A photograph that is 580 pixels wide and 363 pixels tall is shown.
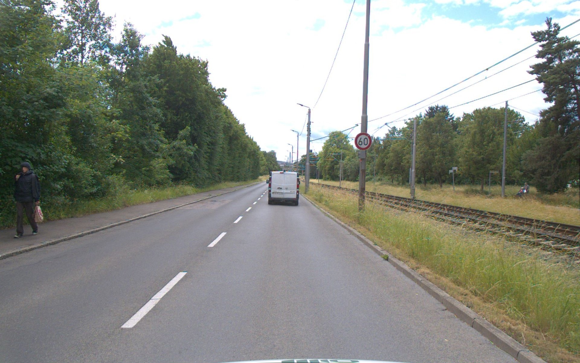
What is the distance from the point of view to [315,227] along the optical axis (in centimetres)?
1610

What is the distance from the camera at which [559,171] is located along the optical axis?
42.2 metres

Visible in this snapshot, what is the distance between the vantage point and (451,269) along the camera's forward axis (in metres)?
7.95

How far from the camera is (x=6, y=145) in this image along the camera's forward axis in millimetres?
12787

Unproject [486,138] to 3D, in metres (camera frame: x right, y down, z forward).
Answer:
(21.09, -4.22, 53.74)

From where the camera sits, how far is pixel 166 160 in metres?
37.1

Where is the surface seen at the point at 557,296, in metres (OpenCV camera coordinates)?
(2.75, 1.18, 5.12)

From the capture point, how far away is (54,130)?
597 inches

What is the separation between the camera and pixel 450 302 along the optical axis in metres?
6.16

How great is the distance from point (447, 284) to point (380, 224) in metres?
6.99

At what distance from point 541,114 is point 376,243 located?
3527 cm

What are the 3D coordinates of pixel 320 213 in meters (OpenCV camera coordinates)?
(1.20, 1.57, 23.12)

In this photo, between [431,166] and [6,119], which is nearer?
[6,119]

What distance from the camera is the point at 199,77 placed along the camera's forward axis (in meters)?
45.1

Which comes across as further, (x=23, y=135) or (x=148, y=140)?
(x=148, y=140)

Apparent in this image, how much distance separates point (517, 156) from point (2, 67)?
136 ft

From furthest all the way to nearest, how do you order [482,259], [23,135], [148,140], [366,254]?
[148,140] → [23,135] → [366,254] → [482,259]

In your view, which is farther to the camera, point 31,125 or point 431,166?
point 431,166

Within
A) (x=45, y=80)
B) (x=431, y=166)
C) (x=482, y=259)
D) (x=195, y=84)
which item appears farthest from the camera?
(x=431, y=166)

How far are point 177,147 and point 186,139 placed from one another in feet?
27.0

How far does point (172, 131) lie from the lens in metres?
43.0

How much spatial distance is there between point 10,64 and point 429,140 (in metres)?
62.9

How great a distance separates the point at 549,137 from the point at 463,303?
39230mm
